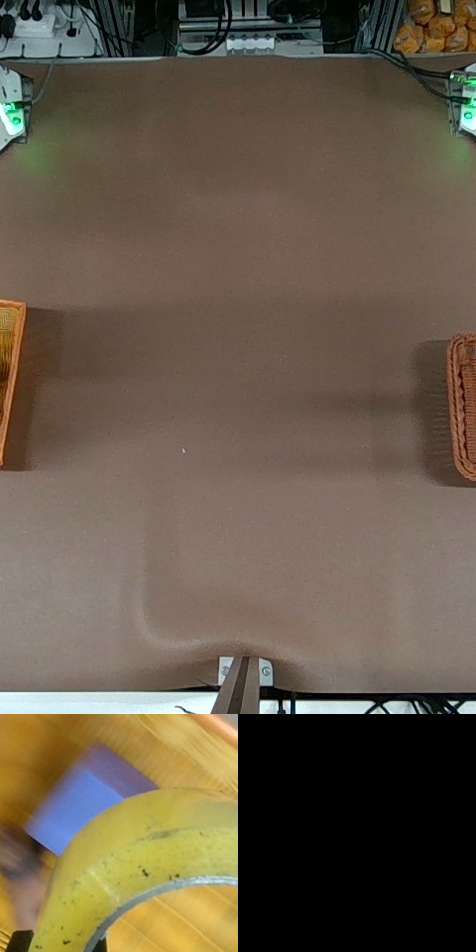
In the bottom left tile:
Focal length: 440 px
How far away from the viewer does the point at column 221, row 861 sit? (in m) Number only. 0.120
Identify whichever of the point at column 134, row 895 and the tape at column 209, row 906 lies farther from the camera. tape at column 209, row 906
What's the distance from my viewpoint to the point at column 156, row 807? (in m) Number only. 0.136
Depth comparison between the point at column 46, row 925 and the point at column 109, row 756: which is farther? point at column 109, row 756
